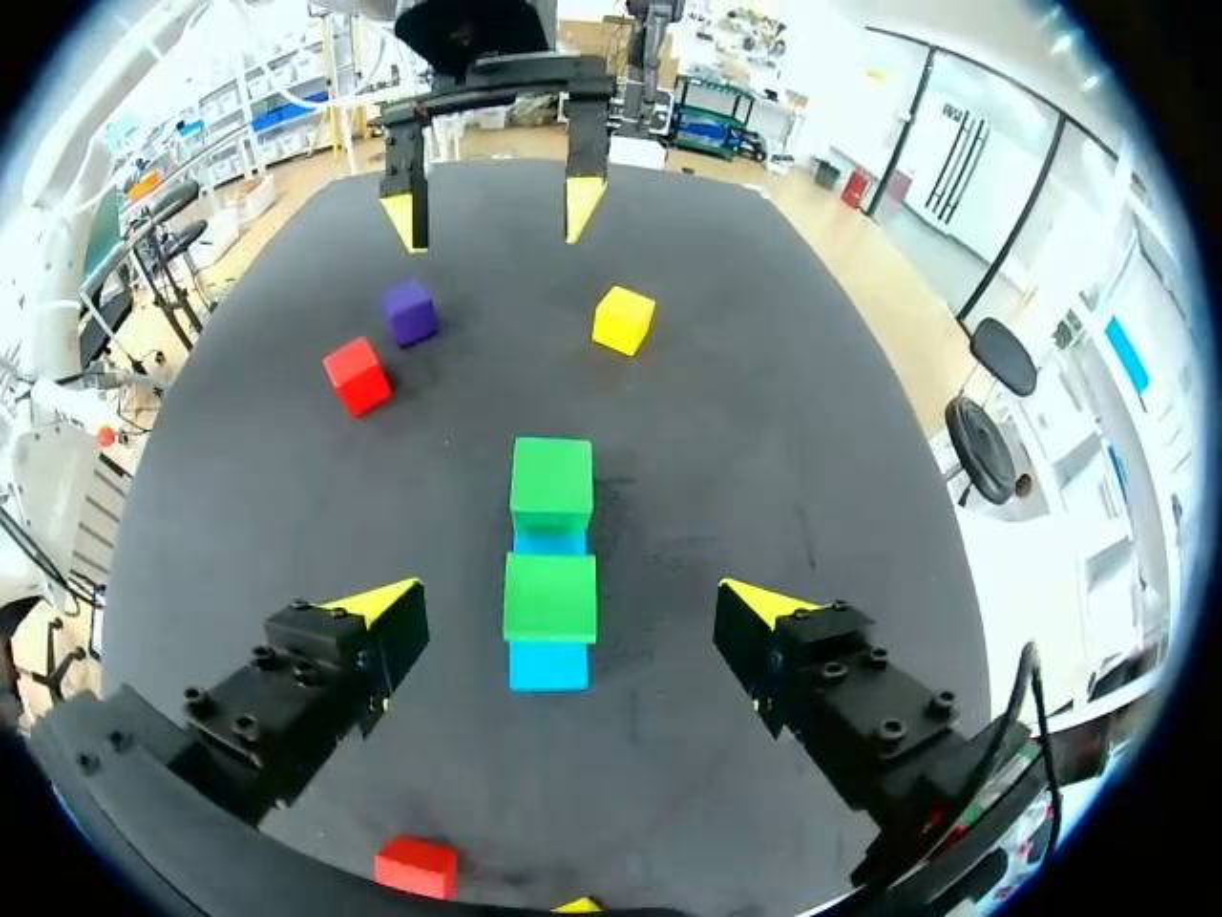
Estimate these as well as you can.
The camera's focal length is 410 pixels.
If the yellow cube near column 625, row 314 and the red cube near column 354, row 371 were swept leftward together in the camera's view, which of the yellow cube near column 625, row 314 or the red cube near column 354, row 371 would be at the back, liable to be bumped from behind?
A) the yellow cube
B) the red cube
A) the yellow cube
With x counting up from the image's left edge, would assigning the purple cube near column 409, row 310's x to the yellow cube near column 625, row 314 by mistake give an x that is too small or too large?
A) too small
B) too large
A) too small
